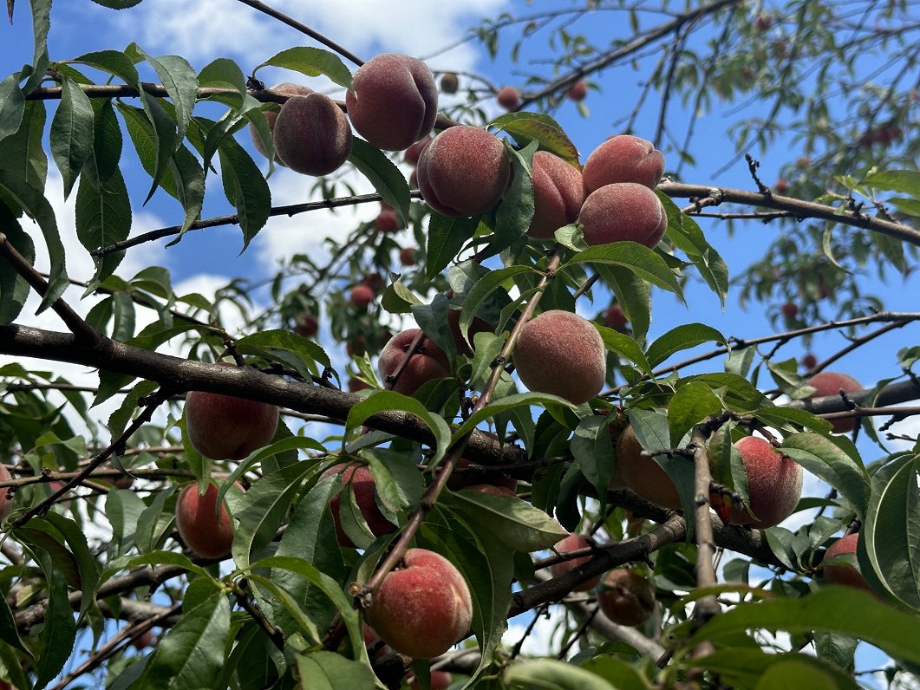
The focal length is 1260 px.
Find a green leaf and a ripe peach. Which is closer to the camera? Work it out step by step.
Green leaf: at (631, 263), depth: about 90.9 cm
Ripe peach: at (421, 605), depth: about 72.2 cm
Depths: 72.2 < 90.9
Closer: ripe peach
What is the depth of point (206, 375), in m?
0.893
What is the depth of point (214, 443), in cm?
100.5
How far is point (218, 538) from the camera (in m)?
1.123
